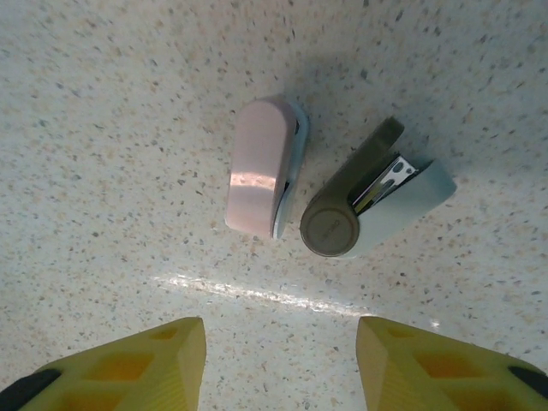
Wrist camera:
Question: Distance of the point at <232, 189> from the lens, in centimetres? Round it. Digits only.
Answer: 15

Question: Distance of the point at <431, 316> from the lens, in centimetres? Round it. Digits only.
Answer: 17

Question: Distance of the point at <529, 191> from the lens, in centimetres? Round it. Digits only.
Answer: 15

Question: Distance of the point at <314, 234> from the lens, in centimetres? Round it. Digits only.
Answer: 15

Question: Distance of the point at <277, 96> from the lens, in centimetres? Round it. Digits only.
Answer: 17

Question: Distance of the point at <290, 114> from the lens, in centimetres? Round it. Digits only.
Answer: 14

